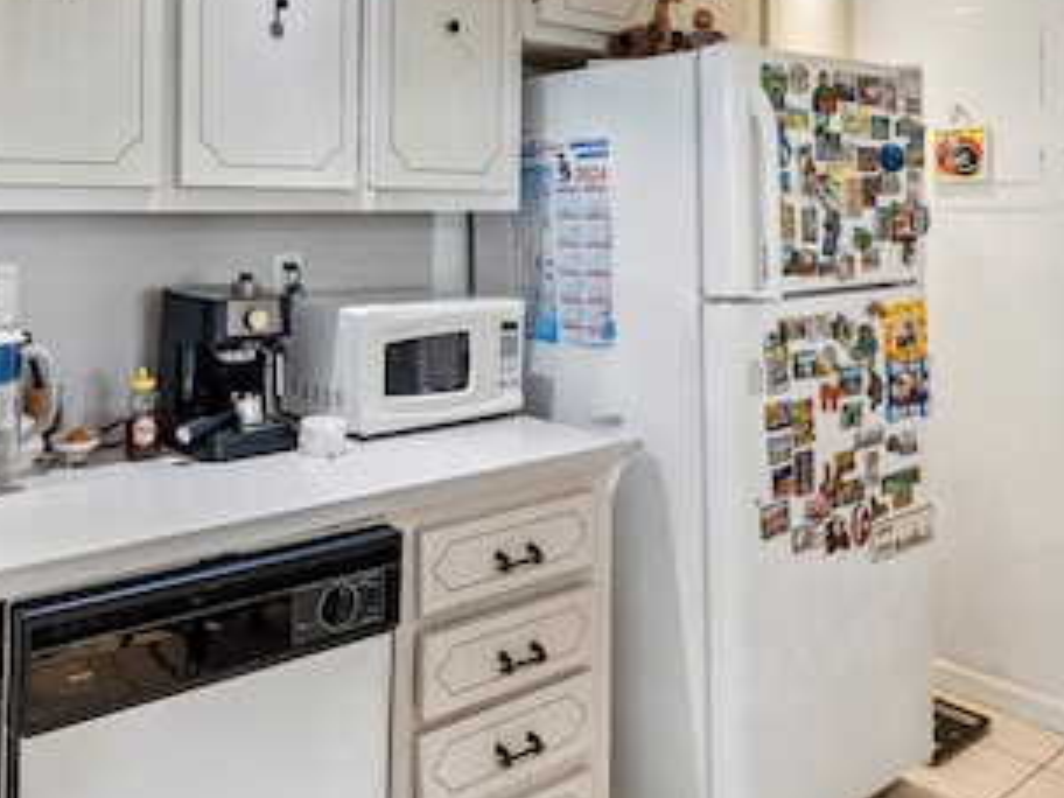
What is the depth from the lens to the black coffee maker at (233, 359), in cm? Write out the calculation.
Edges: (224, 284), (224, 460)
Actual size across the view ≈ 34.6 cm
Size in the image = 460 − 284 = 176 px
Focal length ≈ 1070 px
Distance from the camera = focal length × actual size / size in the image = 1070 × 34.6 / 176 = 210.4 cm
